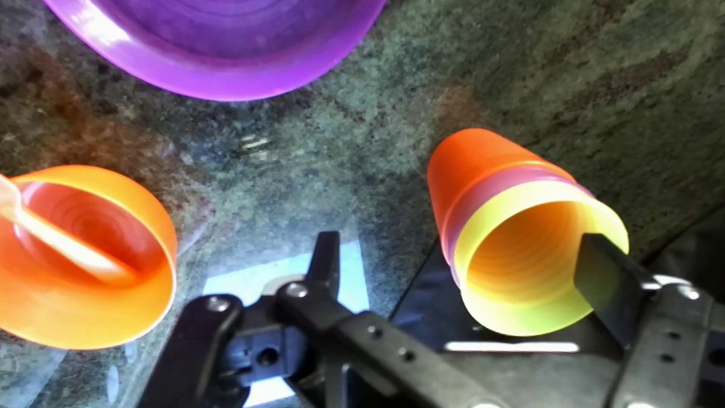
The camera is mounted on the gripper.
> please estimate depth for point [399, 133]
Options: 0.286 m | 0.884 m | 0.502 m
0.286 m
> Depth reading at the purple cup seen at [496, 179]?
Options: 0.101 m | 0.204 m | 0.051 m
0.204 m
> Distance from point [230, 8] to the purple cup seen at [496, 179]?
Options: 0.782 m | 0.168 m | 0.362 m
0.168 m
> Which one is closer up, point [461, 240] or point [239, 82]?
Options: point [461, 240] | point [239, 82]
point [461, 240]
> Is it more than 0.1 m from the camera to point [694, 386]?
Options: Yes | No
No
